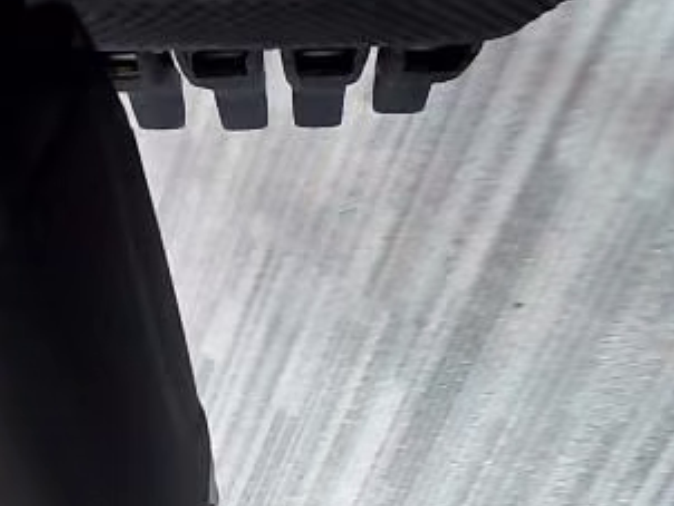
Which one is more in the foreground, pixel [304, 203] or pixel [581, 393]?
pixel [581, 393]

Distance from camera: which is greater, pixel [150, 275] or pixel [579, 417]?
pixel [579, 417]

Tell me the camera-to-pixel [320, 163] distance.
679 mm

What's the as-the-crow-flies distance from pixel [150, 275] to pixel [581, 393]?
581 mm

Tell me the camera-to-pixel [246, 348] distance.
733 mm

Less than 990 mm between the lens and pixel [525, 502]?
yes

